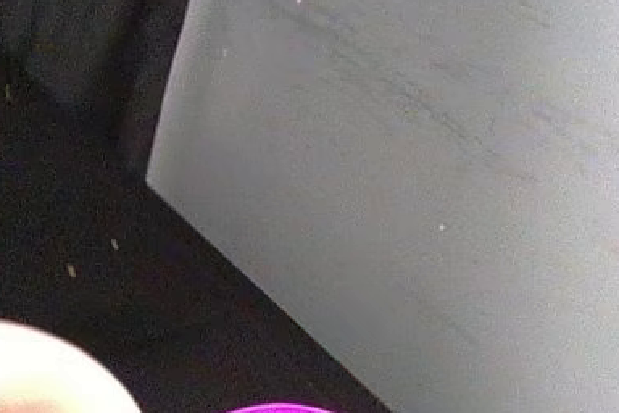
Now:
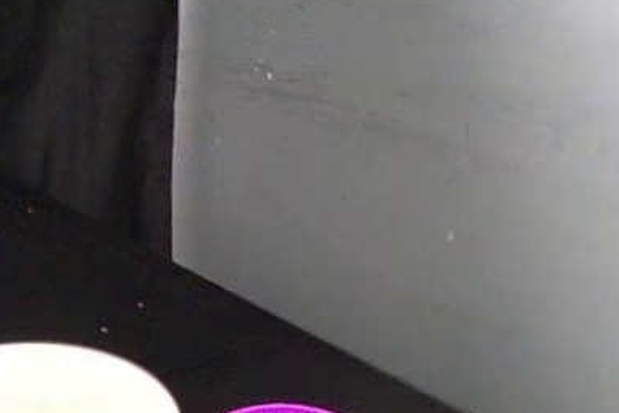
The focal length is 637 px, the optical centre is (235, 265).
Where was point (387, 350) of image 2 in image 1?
[346, 317]
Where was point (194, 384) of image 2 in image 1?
[162, 358]
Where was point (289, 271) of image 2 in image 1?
[267, 211]
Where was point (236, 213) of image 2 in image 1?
[226, 135]
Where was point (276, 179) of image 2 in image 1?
[277, 113]
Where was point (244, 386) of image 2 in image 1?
[209, 371]
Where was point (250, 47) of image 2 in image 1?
out of view
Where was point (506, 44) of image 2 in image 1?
[562, 44]
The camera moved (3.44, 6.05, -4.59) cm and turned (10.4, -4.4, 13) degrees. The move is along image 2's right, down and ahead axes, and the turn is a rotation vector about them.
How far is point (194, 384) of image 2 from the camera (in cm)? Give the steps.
In image 1: (162, 358)
Lens distortion: small
Corrected for the turn = (162, 358) rotated by (-10.4, 4.4, -13) degrees = (246, 488)
Disparity in y = 488 - 384 = 104 px
Pixels from centre = 488 - 265 = 223 px
Depth = (focal length · move down - pixels from centre · move ahead) / disparity = (637 · 6.05 - 223 · (-4.59)) / 104 = (3853.85 - (-1023.57)) / 104 = 4877.42 / 104 = 46.9 cm
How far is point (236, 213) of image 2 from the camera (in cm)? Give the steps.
In image 1: (226, 135)
Lens distortion: small
Corrected for the turn = (226, 135) rotated by (-10.4, 4.4, -13) degrees = (259, 251)
Disparity in y = 251 - 213 = 38 px
Pixels from centre = 251 - 265 = -14 px
Depth = (focal length · move down - pixels from centre · move ahead) / disparity = (637 · 6.05 - (-14) · (-4.59)) / 38 = (3853.85 - 64.26) / 38 = 3789.59 / 38 = 99.7 cm
